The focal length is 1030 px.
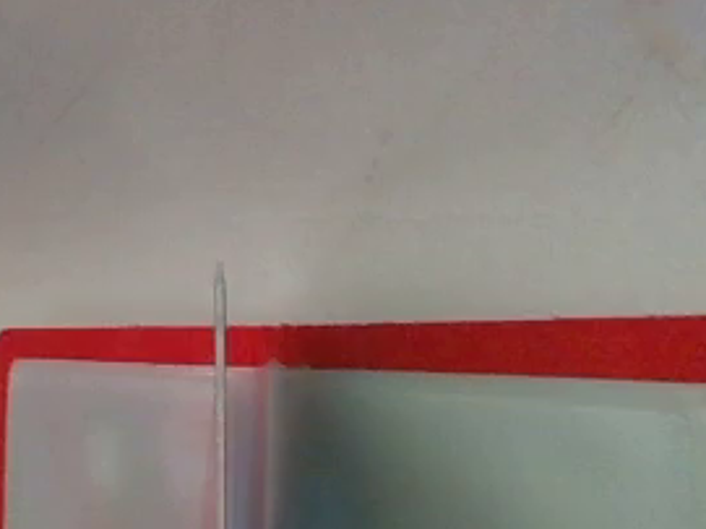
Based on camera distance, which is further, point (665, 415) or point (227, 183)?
point (227, 183)

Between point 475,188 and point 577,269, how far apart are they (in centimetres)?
1.8

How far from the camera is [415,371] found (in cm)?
12.8

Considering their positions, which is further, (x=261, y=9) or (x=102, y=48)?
(x=102, y=48)

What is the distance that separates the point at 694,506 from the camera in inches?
3.99

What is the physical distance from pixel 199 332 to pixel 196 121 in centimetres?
3.5

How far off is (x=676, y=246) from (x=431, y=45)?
0.043 m

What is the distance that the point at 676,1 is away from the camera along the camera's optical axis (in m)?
0.112

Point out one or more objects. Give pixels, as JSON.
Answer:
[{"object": "black credit card", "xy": [217, 491]}]

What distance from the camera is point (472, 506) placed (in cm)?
11.8

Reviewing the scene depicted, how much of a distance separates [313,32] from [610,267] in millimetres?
60

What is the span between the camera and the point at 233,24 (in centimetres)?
16.5

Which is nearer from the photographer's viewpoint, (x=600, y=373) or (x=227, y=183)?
(x=600, y=373)

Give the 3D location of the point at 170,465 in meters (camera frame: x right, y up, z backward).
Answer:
(-0.028, -0.031, -0.152)

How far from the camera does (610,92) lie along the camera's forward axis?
0.116m

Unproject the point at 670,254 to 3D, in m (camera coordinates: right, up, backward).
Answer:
(0.031, 0.001, -0.108)

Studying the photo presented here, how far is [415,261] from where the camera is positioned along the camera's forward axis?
13.2 cm

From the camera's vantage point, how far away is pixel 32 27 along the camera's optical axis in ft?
0.706
